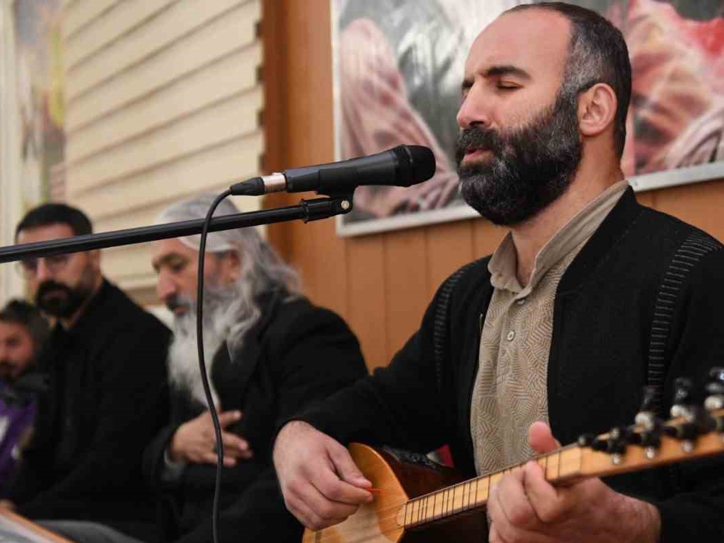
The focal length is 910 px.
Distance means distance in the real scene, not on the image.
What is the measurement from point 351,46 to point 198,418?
1400 millimetres

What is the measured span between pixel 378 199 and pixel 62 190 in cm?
301

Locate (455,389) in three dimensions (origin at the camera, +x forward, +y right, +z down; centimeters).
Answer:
(172, 18, 23)

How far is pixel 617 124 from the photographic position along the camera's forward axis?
61.9 inches

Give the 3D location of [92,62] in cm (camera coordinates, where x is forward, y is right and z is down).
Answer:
(501, -144, -112)

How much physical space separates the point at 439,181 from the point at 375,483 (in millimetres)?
1338

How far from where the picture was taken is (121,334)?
3228 millimetres

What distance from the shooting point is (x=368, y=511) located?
1.58 metres

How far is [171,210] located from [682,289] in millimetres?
1823

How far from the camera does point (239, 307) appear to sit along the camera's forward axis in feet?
8.48

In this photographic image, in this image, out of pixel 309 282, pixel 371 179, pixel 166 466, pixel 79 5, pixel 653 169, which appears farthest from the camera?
pixel 79 5

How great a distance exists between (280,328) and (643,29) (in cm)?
118

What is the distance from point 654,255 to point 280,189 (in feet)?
1.92

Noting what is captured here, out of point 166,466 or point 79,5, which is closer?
point 166,466

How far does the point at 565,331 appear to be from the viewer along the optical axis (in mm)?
1390

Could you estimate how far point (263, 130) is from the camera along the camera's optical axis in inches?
139

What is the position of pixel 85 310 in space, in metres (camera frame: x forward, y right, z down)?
(3.39, -1.01, 0.14)

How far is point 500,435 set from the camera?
1.49 meters

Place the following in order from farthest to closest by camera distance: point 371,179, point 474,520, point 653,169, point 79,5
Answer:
point 79,5 → point 653,169 → point 474,520 → point 371,179

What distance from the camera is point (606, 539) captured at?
3.25 ft

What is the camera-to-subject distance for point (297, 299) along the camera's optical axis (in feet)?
8.30

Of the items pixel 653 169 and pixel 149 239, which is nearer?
pixel 149 239

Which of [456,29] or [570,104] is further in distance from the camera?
[456,29]
